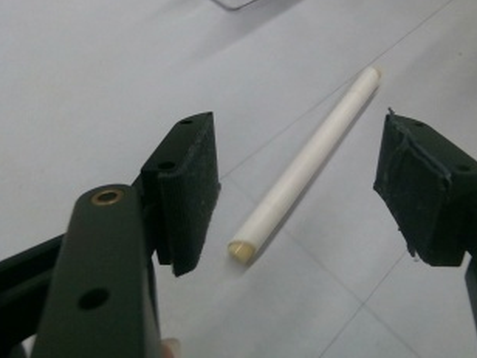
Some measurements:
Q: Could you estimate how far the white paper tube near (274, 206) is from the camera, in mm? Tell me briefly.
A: The estimated depth of the white paper tube near (274, 206) from the camera is 160 mm.
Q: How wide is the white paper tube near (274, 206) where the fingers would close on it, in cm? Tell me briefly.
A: The width across the white paper tube near (274, 206) works out to 1.3 cm.
